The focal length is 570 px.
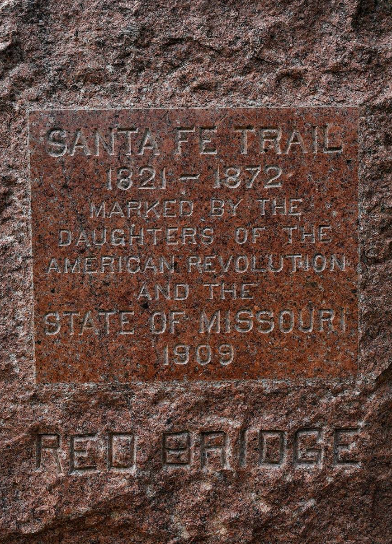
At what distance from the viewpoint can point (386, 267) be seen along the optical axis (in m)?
2.25

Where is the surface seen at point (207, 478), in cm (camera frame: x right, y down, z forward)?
(5, 82, 223)

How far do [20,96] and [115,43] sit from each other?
16.6 inches

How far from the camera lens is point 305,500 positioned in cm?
222

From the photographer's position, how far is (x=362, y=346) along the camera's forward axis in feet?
7.37

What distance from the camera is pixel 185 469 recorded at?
2224mm

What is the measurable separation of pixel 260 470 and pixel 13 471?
98 cm

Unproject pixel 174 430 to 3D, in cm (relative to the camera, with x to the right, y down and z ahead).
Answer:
(-9, 63, 222)

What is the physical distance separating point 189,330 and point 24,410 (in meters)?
0.72

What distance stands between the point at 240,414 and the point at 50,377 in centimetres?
76

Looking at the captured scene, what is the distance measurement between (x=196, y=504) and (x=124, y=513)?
0.29 m

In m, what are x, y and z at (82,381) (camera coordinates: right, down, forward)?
(-0.45, 0.43, 2.22)

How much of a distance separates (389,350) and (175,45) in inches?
57.6

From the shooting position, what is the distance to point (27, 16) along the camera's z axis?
2211 millimetres

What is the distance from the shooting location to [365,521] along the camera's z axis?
223 centimetres

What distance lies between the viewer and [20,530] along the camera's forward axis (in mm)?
2191

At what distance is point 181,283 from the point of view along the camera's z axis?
7.38ft

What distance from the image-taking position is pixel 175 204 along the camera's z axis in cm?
225
